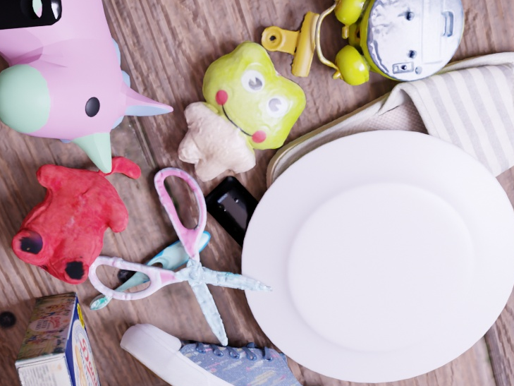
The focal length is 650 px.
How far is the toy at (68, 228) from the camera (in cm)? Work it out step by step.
Edge pixels: (117, 156), (71, 283)
Physical size parallel to the image plane ≈ 12.0 cm
Apparent size = √((117 − 71)² + (283 − 156)²) = 135 px
Distance = focal length × physical size / apparent size = 650 × 12.0 / 135 = 57.8 cm
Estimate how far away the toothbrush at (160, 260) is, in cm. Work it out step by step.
Edge pixels: (93, 310), (209, 233)
Physical size parallel to the image plane ≈ 13.2 cm
Apparent size = √((209 − 93)² + (310 − 233)²) = 139 px
Distance = focal length × physical size / apparent size = 650 × 13.2 / 139 = 61.7 cm
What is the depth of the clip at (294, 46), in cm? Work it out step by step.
Edge pixels: (306, 12), (306, 76)
Physical size parallel to the image plane ≈ 5.4 cm
Apparent size = 76 − 12 = 64 px
Distance = focal length × physical size / apparent size = 650 × 5.4 / 64 = 54.8 cm
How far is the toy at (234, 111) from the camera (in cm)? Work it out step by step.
Edge pixels: (197, 176), (296, 83)
Physical size parallel to the image plane ≈ 11.7 cm
Apparent size = √((296 − 197)² + (176 − 83)²) = 136 px
Distance = focal length × physical size / apparent size = 650 × 11.7 / 136 = 55.9 cm
